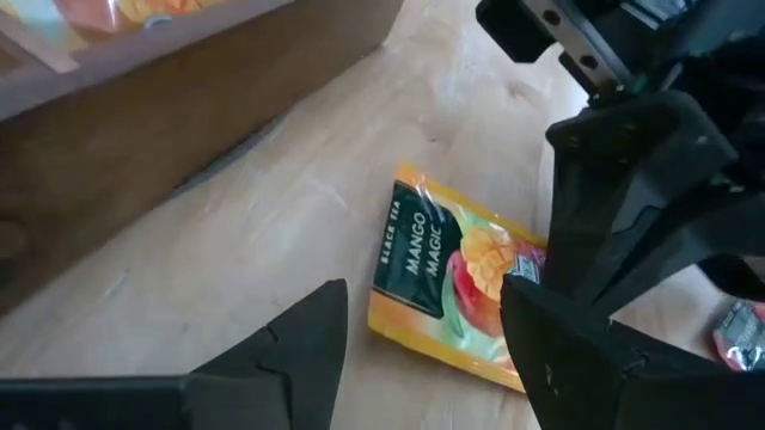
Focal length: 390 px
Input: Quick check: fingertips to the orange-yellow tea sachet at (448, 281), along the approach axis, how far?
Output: ~0.9 inches
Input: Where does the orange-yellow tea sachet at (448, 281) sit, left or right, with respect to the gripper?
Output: Right
